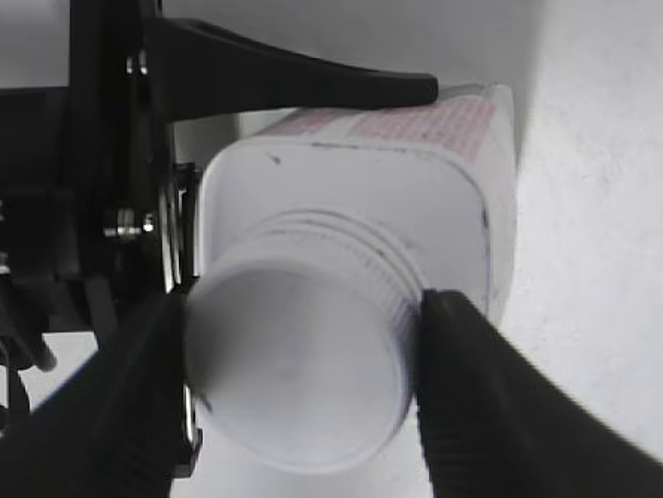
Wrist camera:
How far into the scene is the spot at 313,471, counting from the camera?
A: 2.3 inches B: 1.6 inches C: 3.3 inches D: 4.9 inches
D
Compare the depth of the spot at 546,403 and the spot at 459,178. Which is farther?
A: the spot at 546,403 B: the spot at 459,178
B
I want to know how far the spot at 584,476 is from the camera.
A: 0.9 inches B: 5.2 inches C: 1.6 inches D: 2.9 inches
D
Along the viewing direction, how far away is the smooth round white plastic cap located at 297,373?
A: 2.4 inches B: 17.5 inches C: 9.1 inches D: 4.7 inches
D
